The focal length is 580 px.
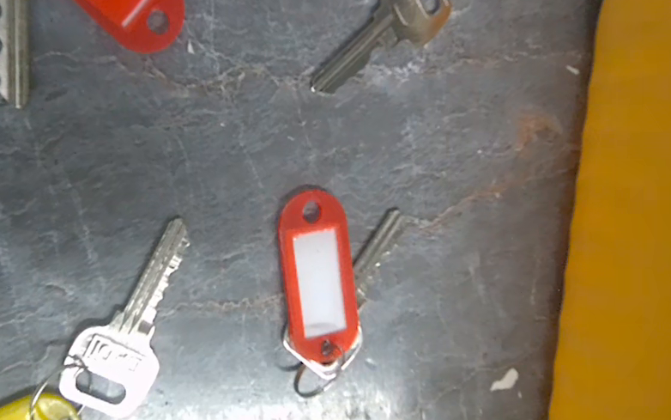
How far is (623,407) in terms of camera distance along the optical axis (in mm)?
191

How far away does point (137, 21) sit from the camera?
144 mm

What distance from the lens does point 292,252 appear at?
172 millimetres

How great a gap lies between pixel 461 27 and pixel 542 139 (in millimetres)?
49

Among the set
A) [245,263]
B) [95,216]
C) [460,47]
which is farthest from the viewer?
[460,47]

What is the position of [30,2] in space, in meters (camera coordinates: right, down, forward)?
(-0.077, -0.049, 0.133)

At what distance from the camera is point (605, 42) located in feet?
0.667

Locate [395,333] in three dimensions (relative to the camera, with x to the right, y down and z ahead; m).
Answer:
(0.018, 0.037, 0.196)

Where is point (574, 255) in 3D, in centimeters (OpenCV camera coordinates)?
(8.0, 1.3, 21.3)

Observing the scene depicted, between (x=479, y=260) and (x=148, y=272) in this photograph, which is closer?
(x=148, y=272)

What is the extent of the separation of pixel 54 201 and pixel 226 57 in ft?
0.196

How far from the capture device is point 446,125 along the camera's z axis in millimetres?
193

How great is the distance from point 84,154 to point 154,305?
1.73 inches

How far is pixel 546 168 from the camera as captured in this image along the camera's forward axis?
21.3 centimetres

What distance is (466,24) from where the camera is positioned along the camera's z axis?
191 millimetres

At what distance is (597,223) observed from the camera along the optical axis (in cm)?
20.4

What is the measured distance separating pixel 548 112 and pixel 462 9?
48 mm

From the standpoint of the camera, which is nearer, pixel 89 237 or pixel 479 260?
pixel 89 237

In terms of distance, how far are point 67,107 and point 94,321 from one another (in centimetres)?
5.5

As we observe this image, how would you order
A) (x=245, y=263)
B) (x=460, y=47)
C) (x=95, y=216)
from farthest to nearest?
(x=460, y=47)
(x=245, y=263)
(x=95, y=216)

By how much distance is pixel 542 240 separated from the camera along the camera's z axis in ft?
0.713

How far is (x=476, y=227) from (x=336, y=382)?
6.7 centimetres
